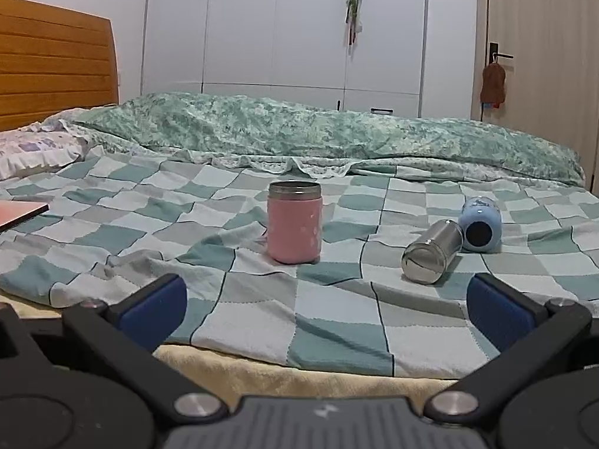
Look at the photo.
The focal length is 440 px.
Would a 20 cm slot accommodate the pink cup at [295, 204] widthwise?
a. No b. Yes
b. Yes
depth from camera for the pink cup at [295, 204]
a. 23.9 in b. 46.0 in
a. 23.9 in
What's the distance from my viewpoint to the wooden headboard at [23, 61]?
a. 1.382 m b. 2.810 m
a. 1.382 m
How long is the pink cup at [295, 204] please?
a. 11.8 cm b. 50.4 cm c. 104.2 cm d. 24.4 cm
a. 11.8 cm
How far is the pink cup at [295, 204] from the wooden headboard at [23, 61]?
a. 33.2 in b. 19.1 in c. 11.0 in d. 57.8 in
d. 57.8 in
